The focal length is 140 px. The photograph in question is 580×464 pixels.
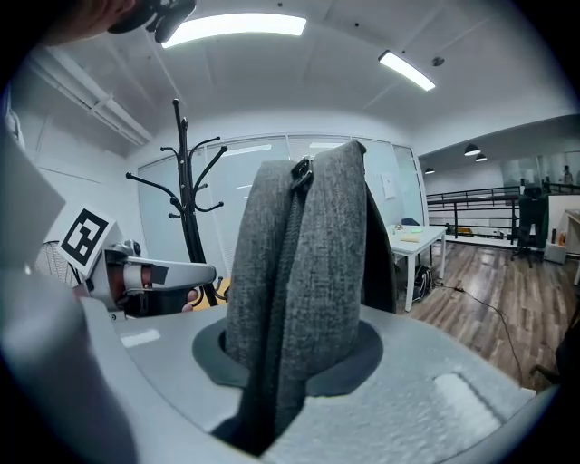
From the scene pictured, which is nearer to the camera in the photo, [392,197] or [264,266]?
[264,266]

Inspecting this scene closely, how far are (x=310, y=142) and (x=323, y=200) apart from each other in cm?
199.9

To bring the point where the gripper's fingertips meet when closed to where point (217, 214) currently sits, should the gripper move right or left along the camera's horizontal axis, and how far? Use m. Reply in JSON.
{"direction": "left", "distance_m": 0.848}

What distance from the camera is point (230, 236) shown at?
4.985 feet

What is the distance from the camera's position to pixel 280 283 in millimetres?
66

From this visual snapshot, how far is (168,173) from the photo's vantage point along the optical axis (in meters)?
1.29

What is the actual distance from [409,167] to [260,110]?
2951 millimetres

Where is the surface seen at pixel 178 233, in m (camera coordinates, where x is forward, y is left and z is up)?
(1.367, 1.332, -0.050)

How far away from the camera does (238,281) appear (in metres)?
0.06

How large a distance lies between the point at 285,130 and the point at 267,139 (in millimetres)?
260

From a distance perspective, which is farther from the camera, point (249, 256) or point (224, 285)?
point (224, 285)

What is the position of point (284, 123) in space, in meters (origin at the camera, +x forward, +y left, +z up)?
(1.560, 0.091, 1.404)

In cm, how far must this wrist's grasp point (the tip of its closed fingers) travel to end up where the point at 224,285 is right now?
127.8

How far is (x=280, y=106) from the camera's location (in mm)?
1514

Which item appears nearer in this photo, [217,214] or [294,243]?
[294,243]

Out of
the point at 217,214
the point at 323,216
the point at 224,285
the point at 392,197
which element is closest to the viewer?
the point at 323,216

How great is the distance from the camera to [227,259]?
152.0 centimetres

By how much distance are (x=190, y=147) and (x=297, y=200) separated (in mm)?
2037

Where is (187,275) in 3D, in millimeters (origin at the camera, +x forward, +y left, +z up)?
(127, 115, -52)

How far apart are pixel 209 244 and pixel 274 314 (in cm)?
169.0

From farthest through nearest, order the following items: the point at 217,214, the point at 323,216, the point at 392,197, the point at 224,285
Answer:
the point at 392,197, the point at 217,214, the point at 224,285, the point at 323,216

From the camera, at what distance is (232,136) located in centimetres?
143.4

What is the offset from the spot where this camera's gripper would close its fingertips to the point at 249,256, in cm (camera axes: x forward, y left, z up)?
(-4.2, 1.3, 3.9)

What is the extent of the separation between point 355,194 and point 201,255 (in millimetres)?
484

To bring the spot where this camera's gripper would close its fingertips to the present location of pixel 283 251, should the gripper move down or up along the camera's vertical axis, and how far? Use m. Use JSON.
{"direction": "up", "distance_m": 0.041}

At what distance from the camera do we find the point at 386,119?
194.9 centimetres

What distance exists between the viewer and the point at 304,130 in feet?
5.35
